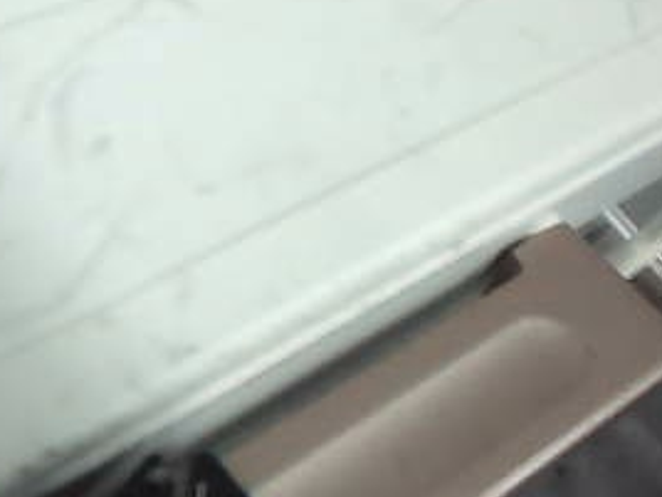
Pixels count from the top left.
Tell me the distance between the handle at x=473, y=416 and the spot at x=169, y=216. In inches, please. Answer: Roughly 1.9in
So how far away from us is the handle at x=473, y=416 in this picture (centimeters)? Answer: Roughly 14.6cm
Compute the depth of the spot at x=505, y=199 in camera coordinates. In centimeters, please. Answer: Roughly 15.3cm
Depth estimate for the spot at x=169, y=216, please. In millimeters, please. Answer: Roughly 131mm
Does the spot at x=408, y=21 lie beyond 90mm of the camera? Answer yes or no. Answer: Yes
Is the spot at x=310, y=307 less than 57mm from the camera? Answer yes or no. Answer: No
